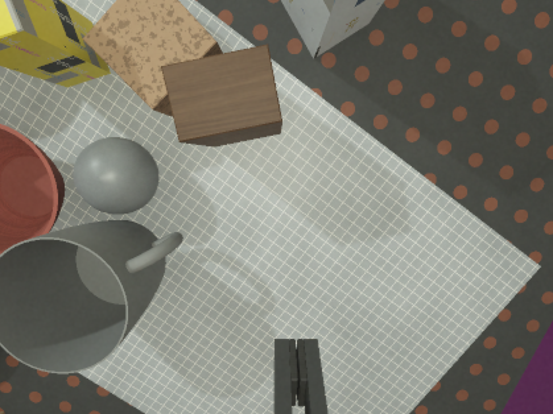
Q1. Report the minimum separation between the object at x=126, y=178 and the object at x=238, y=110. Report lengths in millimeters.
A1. 45

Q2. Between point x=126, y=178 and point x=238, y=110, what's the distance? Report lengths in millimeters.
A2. 111

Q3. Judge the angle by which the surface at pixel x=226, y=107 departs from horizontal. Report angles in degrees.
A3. 0

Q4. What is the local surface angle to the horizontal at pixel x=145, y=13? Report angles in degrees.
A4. 0

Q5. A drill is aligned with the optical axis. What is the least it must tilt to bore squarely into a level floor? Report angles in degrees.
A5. 9

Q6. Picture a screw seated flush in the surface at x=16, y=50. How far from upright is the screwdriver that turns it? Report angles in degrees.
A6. 90

